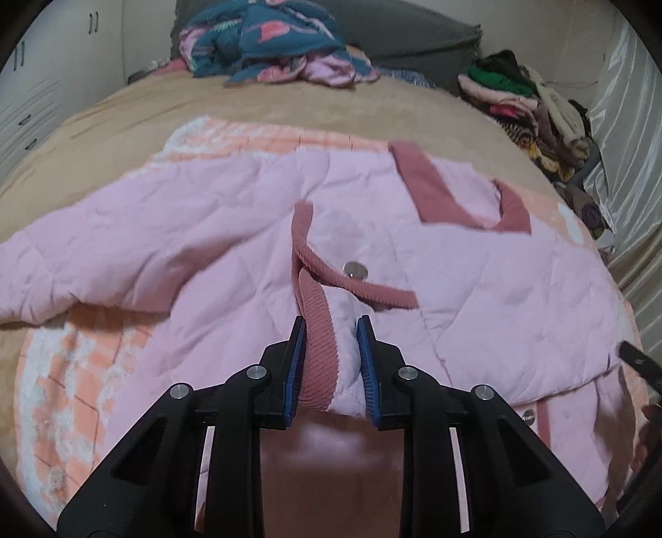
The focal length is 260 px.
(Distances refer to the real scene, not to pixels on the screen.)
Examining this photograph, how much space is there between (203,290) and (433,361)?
14.5 cm

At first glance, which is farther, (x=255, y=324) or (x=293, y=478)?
(x=255, y=324)

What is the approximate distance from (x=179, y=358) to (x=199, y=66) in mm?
1233

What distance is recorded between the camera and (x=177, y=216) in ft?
0.57

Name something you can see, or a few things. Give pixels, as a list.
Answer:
- bed (124, 120)

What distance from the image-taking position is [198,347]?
128 millimetres

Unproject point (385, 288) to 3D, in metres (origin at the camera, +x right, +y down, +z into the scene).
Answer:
(0.032, 0.014, 0.147)

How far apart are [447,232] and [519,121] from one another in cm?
145.8

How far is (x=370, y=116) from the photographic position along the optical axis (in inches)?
21.11

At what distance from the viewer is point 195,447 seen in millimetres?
51

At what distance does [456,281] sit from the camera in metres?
0.16

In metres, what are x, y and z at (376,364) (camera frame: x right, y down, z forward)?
(0.016, 0.035, 0.083)

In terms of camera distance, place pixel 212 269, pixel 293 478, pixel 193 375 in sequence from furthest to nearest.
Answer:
pixel 212 269
pixel 193 375
pixel 293 478

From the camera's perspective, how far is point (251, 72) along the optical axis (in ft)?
2.11

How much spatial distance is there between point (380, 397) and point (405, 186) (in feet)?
0.80

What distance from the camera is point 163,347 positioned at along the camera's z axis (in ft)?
0.41

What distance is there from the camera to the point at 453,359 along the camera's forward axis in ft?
0.40

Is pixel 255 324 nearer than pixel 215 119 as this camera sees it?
Yes
